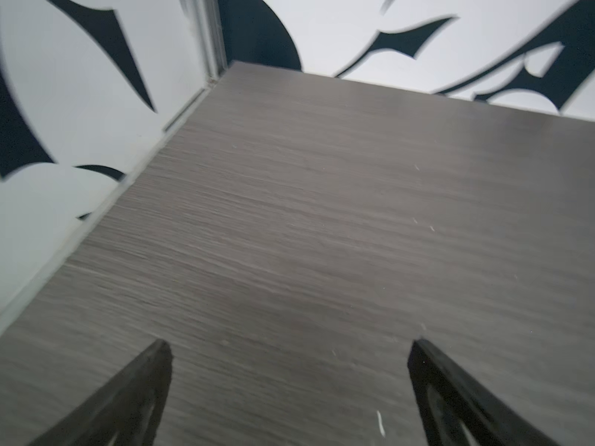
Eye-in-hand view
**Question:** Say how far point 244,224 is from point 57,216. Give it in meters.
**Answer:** 0.196 meters.

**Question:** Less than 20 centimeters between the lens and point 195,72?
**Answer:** No.

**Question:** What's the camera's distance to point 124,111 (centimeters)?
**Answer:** 28.9 centimeters.

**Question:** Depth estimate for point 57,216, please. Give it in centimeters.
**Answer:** 23.8 centimeters.

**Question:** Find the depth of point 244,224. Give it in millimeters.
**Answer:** 219 millimeters.

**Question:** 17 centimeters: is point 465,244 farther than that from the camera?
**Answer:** Yes.

